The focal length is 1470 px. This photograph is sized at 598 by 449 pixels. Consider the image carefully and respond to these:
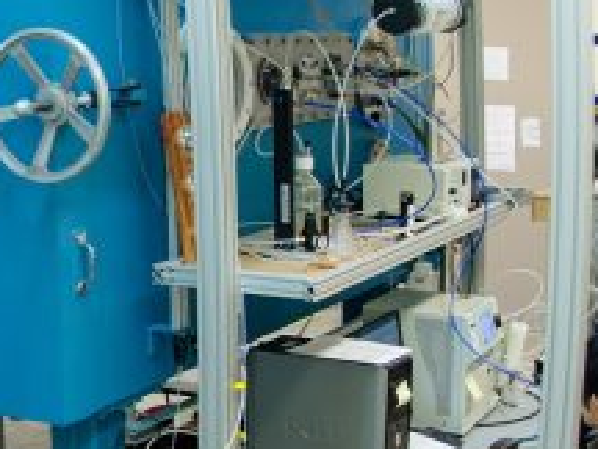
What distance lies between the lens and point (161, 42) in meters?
3.82

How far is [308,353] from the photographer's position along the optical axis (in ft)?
13.0

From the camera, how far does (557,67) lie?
9.95 feet

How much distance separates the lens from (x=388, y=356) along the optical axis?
395 cm

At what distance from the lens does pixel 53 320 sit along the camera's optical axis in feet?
11.9

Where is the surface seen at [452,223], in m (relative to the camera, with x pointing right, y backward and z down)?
(0.43, -4.68, 0.00)

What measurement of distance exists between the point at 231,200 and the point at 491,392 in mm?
1745

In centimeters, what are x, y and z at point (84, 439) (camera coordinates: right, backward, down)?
(-56, -386, 57)

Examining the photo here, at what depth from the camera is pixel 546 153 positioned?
727 centimetres

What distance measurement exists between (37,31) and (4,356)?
0.85 metres

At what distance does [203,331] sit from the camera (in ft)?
11.2

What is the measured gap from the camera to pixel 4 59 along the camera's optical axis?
140 inches

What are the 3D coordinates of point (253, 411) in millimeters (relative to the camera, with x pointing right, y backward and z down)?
(-132, -4029, 504)

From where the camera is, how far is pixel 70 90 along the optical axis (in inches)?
137
